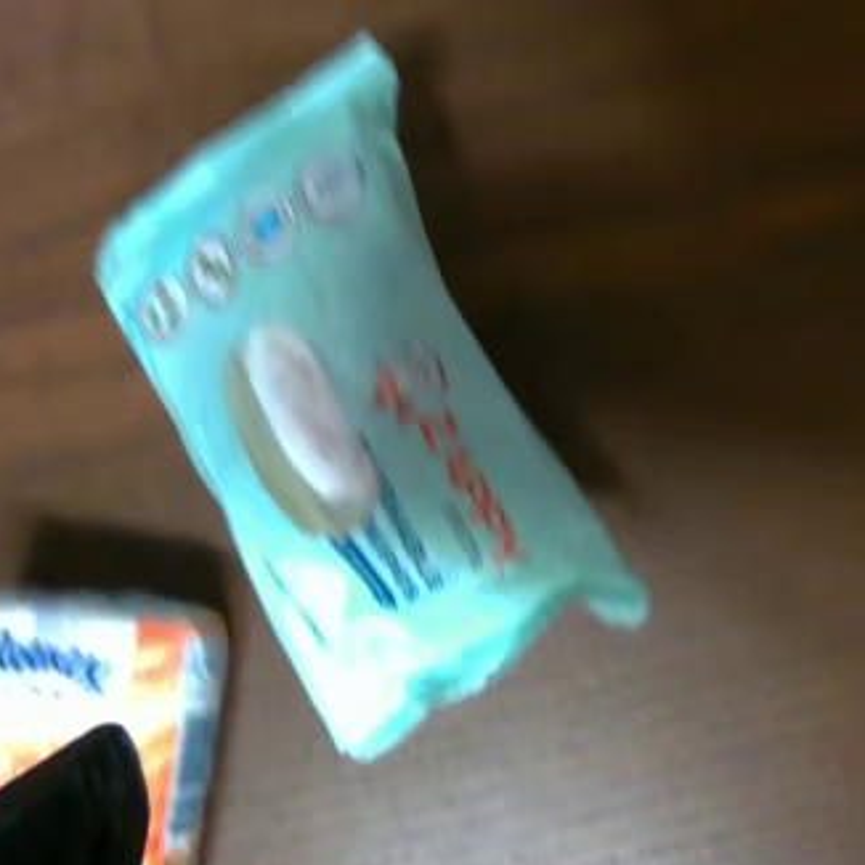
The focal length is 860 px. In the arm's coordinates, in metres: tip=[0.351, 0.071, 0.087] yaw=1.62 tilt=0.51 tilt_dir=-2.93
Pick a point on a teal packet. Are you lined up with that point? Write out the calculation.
Teal packet: pixel (359, 425)
Going straight down, the gripper lands at: (535, 662)
Gap right in the picture ~ -0.031 m
Gap up in the picture ~ 0.048 m
Picture right, in the arm's axes = (cos(yaw), sin(yaw)) = (cos(1.62), sin(1.62)) = (-0.049, 0.999)
Picture up, in the arm's axes = (-sin(yaw), cos(yaw)) = (-0.999, -0.049)
Move = gap right * picture right + gap up * picture up = -0.031 * (-0.049, 0.999) + 0.048 * (-0.999, -0.049) = (-0.046, -0.033) m
Target = tip + move = (0.351, 0.071) + (-0.046, -0.033) = (0.305, 0.038) m
Length of the move = sqrt((-0.046)**2 + (-0.033)**2) = 0.057 m
Lined up (within 0.02 m)? 0.057 >= 0.02, so no
